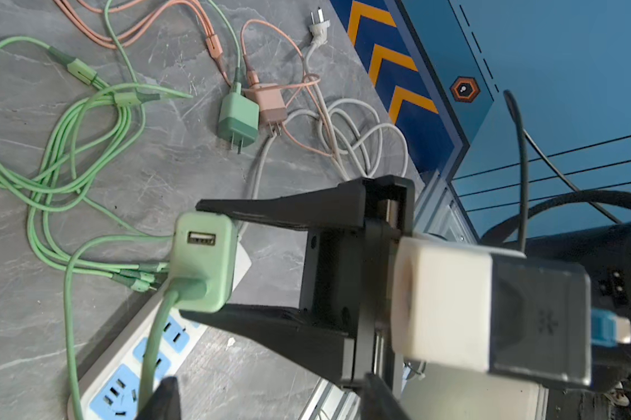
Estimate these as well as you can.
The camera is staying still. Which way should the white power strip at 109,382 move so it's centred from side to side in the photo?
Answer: Right.
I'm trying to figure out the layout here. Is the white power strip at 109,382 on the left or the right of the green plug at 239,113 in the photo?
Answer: Left.
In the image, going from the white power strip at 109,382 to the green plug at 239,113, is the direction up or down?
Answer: Up.
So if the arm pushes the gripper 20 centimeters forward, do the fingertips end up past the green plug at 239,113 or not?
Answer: No.
